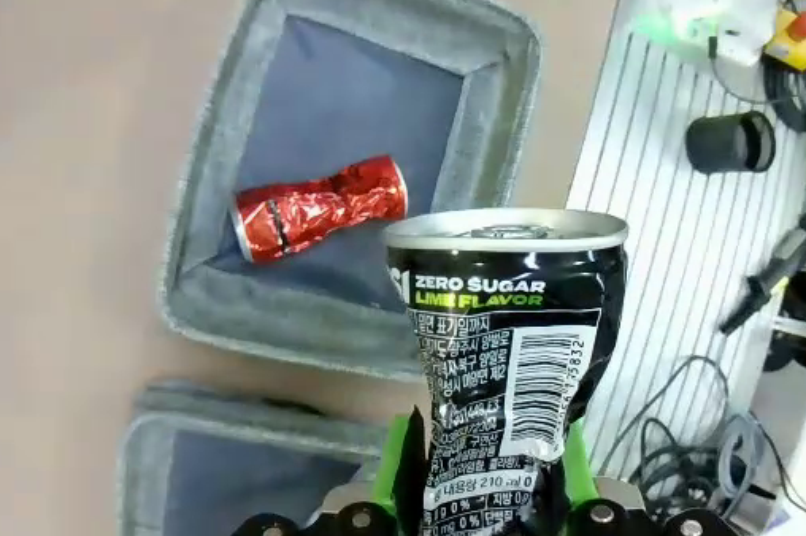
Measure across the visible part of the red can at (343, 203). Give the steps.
Actual span ≈ 12.4 cm
Endpoints: (235, 231), (406, 188)
Span in the image = √((406 - 235)² + (231 - 188)²) = 176 px
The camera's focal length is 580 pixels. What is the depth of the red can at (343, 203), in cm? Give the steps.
Distance = focal length · actual span / span in the image = 580 · 12.4 / 176 = 40.9 cm
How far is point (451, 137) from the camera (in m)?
0.451
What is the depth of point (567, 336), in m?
0.112
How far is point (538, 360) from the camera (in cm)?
11.4
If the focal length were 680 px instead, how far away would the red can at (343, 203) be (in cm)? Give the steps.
Distance = focal length · actual span / span in the image = 680 · 12.4 / 176 = 47.9 cm
